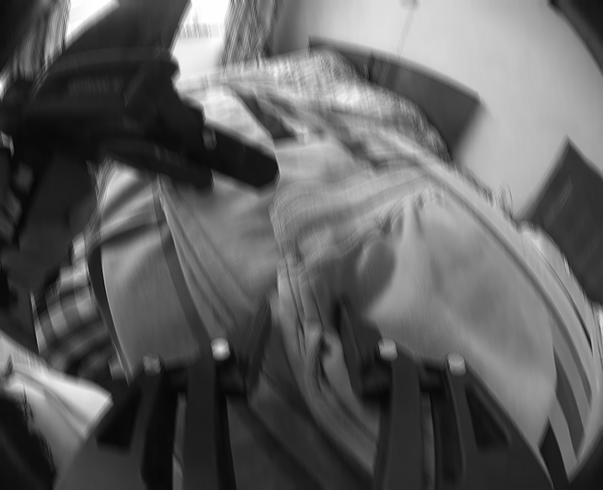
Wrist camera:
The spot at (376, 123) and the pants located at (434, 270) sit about 1.11m from each other.
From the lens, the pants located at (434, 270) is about 0.11m away.
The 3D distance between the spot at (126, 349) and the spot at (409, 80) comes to 1.81m.
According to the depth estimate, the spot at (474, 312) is 0.09m from the camera.
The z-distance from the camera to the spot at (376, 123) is 0.98m.
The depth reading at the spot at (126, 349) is 0.11m.
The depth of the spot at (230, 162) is 0.08m.
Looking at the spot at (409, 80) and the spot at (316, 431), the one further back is the spot at (409, 80).
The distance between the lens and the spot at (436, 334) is 0.09m.
